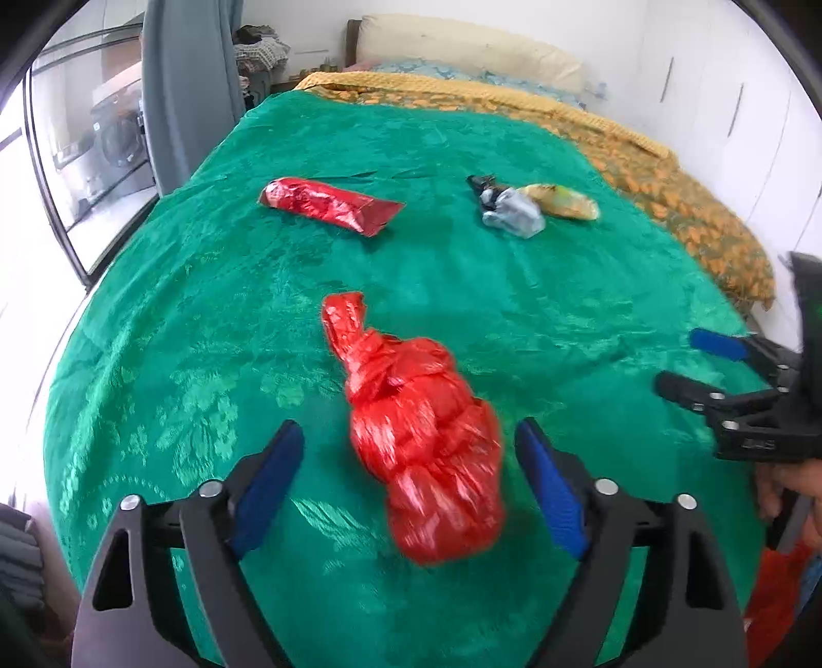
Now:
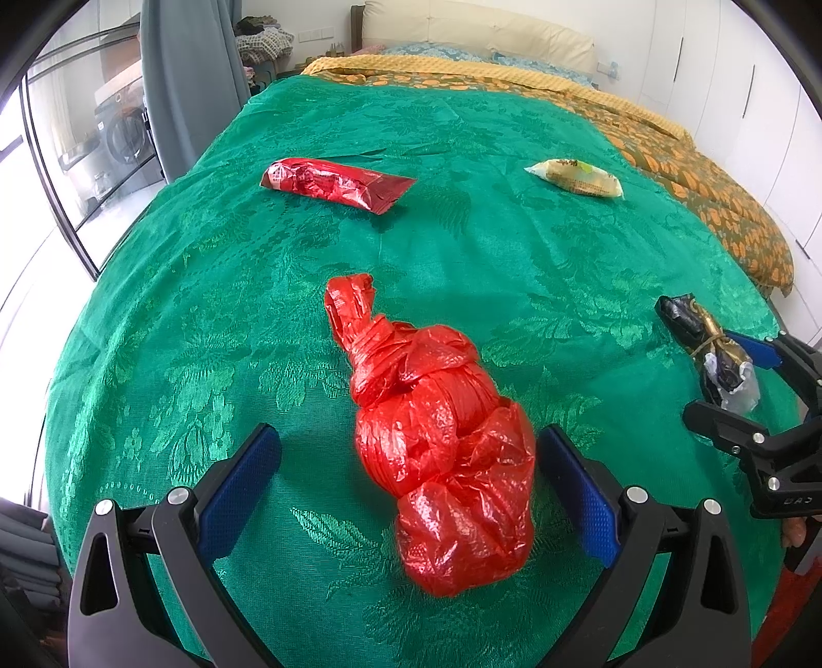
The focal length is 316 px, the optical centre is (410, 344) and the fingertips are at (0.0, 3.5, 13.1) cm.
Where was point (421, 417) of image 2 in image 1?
[407, 414]
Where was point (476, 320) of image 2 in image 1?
[455, 333]
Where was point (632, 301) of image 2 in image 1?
[600, 317]
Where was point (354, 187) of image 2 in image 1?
[348, 210]
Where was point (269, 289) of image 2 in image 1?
[269, 301]
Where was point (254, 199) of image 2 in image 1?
[252, 215]
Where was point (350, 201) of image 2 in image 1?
[343, 222]
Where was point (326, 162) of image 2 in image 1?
[322, 184]
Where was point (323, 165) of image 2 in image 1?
[319, 187]
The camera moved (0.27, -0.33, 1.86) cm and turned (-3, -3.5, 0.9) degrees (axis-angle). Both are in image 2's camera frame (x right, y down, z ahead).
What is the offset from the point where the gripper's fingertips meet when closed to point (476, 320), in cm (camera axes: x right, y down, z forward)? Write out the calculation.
Same point in image 1: (455, 333)
Lens distortion: small
With the camera's turn undone = (455, 333) rotated by (3, 3.5, -0.9) degrees = (475, 315)
Parallax in y = 315 - 320 = -5 px, too small to triangulate
Depth by eye: about 14.7 cm
Right of the camera = (x - centre x) * depth / focal length = (476 - 410) * 14.7 / 316 = 3.1 cm
Down from the camera = (y - centre y) * depth / focal length = (320 - 344) * 14.7 / 316 = -1.1 cm
From the fingertips = (right, down, depth) - fingertips = (3.1, -1.1, 14.7) - (0.0, 3.5, 13.1) = (3.1, -4.6, 1.6) cm
Is that point where the fingertips would close? no
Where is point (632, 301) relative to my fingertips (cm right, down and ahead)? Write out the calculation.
Same point in image 1: (600, 317)
Lens distortion: too large to triangulate
Depth by eye: about 16.2 cm
Right of the camera: about 14.0 cm
Down from the camera: about -2.7 cm
From the fingertips = (right, down, depth) - fingertips = (14.0, -2.7, 16.2) - (0.0, 3.5, 13.1) = (14.0, -6.2, 3.1) cm
Is that point where the fingertips would close? no
